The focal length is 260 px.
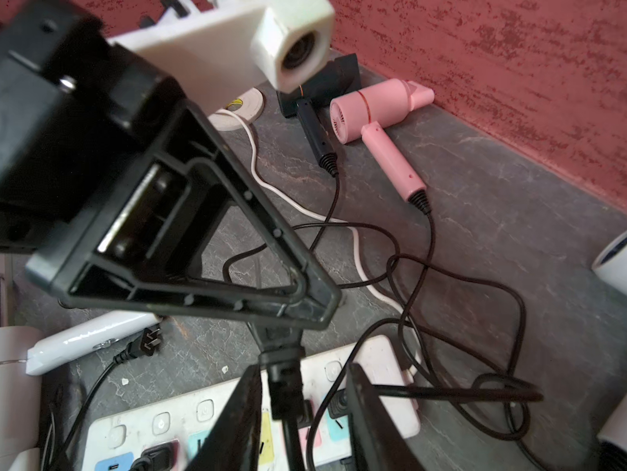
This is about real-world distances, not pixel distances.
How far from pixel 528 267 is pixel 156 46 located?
39.6cm

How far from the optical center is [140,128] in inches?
2.75

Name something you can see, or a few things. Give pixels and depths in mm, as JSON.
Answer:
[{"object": "plug", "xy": [284, 382], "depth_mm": 88}]

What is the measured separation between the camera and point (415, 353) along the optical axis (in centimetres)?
28.4

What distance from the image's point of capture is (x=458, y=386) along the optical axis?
268 millimetres

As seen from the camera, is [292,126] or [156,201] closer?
[156,201]

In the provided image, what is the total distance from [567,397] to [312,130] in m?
0.42

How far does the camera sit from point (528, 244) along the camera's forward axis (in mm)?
334

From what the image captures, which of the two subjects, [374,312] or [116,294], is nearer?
[116,294]

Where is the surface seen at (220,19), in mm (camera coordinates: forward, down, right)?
(91, -71, -33)

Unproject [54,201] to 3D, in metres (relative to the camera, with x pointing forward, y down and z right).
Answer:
(0.066, -0.008, -0.067)

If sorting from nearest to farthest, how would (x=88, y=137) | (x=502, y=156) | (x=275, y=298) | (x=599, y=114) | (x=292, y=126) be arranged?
(x=88, y=137) < (x=275, y=298) < (x=599, y=114) < (x=502, y=156) < (x=292, y=126)

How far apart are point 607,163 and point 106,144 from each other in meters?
0.53

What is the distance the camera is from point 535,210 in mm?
356

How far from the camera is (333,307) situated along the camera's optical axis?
91 mm

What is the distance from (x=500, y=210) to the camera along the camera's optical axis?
0.36m

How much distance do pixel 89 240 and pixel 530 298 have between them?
0.39 meters

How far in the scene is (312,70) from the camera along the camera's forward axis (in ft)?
0.41
